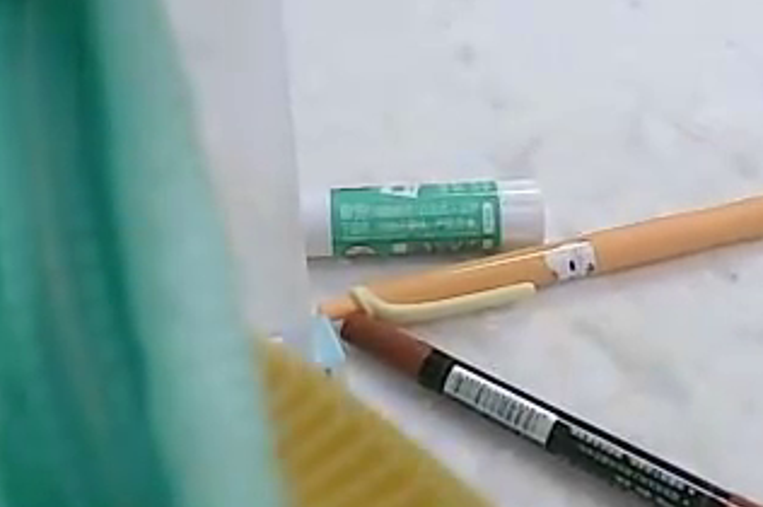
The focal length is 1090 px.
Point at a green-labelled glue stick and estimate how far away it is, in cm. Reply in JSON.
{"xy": [430, 220], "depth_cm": 31.2}
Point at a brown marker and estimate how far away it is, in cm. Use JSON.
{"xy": [636, 469], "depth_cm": 25.1}
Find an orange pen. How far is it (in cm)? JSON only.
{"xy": [612, 252], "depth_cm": 30.5}
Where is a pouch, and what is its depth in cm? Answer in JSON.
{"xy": [59, 259], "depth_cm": 11.9}
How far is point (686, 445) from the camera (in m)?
0.264
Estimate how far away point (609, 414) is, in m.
0.273
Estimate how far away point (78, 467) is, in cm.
11.5
